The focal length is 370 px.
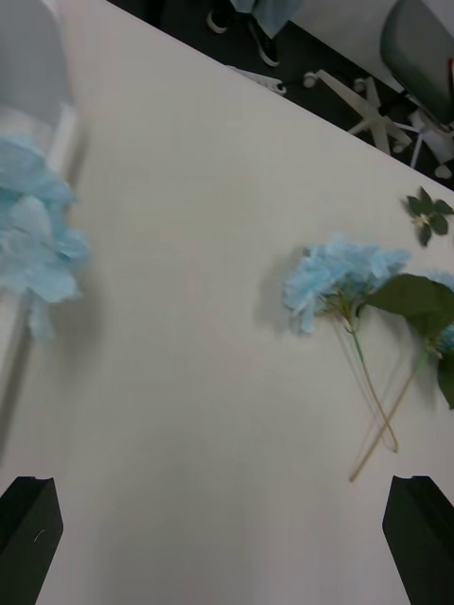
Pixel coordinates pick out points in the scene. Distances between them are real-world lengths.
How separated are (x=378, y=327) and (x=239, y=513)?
0.30 metres

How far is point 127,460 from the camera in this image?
313 mm

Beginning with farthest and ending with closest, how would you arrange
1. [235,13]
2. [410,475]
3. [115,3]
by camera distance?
1. [235,13]
2. [115,3]
3. [410,475]

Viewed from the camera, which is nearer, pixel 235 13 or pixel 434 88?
pixel 434 88

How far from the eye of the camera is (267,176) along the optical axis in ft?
1.57

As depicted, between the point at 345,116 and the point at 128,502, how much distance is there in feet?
6.74

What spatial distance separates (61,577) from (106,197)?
0.32 metres

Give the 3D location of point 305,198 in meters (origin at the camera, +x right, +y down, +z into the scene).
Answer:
(0.111, -0.144, 0.507)

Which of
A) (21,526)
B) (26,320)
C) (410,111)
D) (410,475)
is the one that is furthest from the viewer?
(410,111)

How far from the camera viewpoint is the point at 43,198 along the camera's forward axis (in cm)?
23.2

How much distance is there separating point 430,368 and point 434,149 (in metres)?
2.23

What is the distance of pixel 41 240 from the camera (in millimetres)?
215

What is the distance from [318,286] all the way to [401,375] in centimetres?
21.5

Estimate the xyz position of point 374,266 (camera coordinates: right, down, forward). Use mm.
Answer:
(174, -43, 431)

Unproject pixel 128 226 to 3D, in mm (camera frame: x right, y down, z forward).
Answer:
(-96, -76, 368)

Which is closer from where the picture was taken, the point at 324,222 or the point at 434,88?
the point at 324,222

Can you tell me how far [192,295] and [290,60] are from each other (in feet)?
6.13

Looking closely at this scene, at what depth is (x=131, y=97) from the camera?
40.9cm

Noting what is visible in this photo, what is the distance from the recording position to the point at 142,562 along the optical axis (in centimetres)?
29.9

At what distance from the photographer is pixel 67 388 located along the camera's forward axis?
1.002ft

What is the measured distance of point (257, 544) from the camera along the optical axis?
13.77 inches

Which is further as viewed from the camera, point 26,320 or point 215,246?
point 215,246

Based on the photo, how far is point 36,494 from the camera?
0.10m
